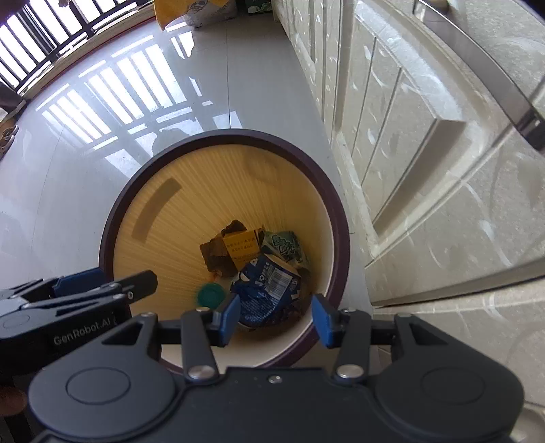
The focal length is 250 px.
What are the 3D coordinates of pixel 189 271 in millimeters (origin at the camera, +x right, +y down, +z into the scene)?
(-139, 54, 379)

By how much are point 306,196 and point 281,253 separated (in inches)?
5.74

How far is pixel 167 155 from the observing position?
246 mm

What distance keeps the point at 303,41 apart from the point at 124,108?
647mm

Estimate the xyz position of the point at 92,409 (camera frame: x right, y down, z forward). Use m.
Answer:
(-0.040, 0.037, 0.034)

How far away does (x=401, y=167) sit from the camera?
0.603 feet

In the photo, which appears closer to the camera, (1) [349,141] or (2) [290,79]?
(1) [349,141]

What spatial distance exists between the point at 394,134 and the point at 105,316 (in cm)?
23.3

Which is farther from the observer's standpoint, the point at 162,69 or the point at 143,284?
the point at 162,69

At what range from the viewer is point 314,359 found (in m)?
0.404

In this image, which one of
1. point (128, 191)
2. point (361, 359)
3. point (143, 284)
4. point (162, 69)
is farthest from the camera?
point (162, 69)

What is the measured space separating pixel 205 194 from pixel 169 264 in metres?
0.109

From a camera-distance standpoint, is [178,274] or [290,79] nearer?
[178,274]

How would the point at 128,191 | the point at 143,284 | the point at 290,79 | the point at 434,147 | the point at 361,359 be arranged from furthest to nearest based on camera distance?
1. the point at 290,79
2. the point at 128,191
3. the point at 143,284
4. the point at 434,147
5. the point at 361,359

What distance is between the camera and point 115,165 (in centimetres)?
60.0

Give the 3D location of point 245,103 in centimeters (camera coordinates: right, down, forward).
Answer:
(-8.6, -34.9, 59.7)

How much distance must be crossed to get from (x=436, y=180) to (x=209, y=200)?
0.928 feet

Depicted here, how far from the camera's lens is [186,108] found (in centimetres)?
62.5

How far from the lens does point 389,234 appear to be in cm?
24.9

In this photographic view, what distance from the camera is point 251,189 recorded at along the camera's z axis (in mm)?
334

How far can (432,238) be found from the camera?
15.4cm

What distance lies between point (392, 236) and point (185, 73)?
0.835 m

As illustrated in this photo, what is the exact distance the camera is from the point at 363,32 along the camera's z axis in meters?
0.163
